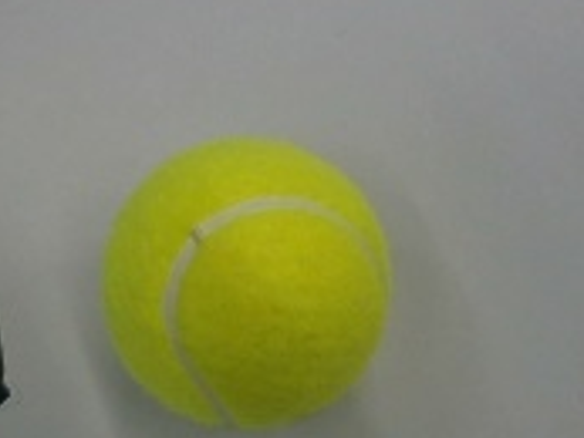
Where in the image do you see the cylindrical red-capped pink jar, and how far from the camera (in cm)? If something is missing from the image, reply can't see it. can't see it
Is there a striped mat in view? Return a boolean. False
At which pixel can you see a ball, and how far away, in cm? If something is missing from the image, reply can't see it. (248, 281), 14.1 centimetres
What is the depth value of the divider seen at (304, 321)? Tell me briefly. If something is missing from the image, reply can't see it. can't see it
